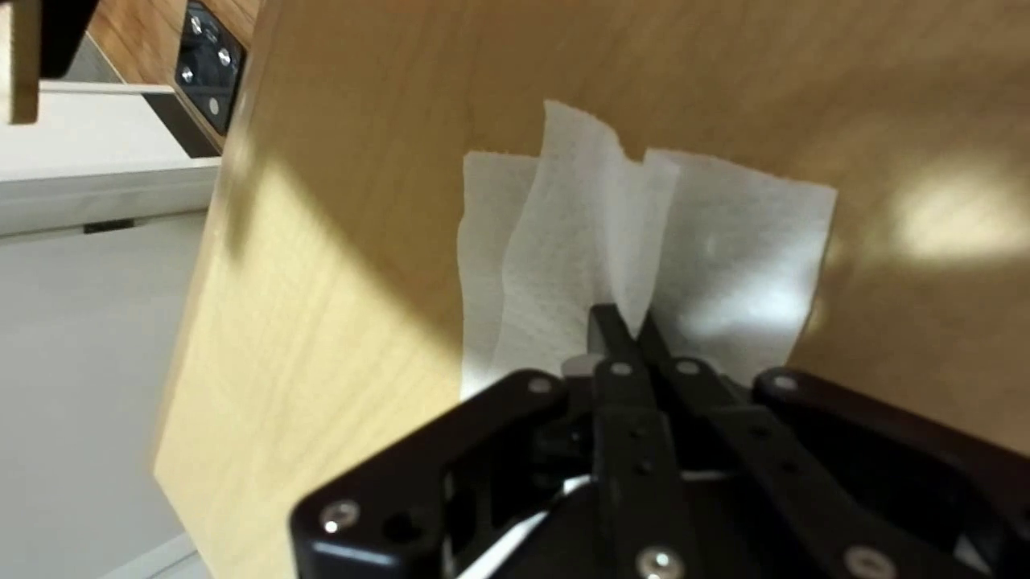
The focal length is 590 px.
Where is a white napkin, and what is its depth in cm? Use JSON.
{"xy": [677, 234], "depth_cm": 16.1}
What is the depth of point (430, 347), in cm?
23.4
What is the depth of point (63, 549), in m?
1.095
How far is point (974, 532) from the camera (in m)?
0.092
